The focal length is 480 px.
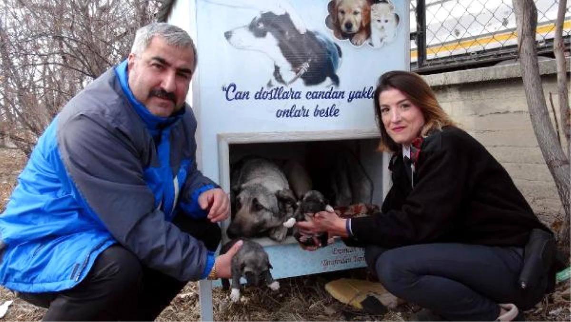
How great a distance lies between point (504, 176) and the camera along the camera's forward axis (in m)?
2.16

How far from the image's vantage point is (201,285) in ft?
8.07

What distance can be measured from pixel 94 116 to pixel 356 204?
1.78m

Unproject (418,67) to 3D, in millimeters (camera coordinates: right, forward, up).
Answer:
(1238, 4500, 871)

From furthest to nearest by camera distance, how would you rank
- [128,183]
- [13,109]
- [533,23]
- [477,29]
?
[13,109] > [477,29] > [533,23] > [128,183]

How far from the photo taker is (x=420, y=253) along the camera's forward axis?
83.7 inches

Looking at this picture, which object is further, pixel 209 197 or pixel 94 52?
pixel 94 52

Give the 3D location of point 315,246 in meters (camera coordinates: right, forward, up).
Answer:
(0.16, 2.57, -0.45)

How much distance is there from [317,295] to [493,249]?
3.95 ft

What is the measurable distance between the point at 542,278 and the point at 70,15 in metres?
4.60

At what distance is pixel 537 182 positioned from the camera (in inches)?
145

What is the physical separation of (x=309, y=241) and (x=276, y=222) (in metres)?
0.20

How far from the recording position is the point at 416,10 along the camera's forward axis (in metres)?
4.10

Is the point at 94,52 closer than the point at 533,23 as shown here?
No

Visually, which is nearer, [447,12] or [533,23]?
[533,23]

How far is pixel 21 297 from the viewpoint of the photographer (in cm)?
201

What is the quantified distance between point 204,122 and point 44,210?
83 centimetres

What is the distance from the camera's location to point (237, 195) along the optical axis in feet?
8.80

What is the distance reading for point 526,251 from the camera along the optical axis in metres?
2.10

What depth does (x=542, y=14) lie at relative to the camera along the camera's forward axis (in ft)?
12.5

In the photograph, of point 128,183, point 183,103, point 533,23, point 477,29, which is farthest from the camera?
point 477,29

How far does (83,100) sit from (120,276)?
2.22 feet

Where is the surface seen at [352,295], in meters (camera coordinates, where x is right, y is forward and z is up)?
(0.39, 2.81, -0.78)
